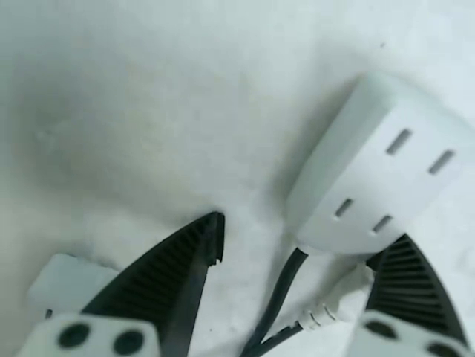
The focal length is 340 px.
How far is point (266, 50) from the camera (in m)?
0.100
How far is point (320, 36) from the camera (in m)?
0.098
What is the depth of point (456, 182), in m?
0.119
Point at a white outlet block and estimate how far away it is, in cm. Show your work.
Position in the image: (393, 146)
Opposite edges: (328, 251), (430, 97)
Apparent size = sqrt((430 - 328)^2 + (251 - 97)^2) = 185 px
Real size ≈ 5.6 cm
Distance from the camera = focal length * real size / apparent size = 340 * 5.6 / 185 = 10.3 cm
